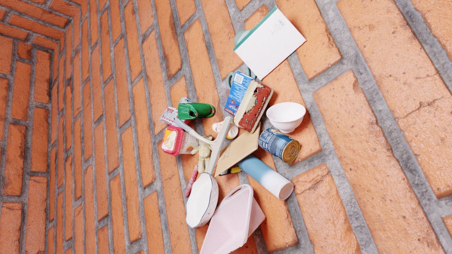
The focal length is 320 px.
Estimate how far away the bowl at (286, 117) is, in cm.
100.3
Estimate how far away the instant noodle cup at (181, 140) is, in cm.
133.8
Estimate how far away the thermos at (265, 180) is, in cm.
104.5
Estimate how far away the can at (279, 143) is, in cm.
101.1
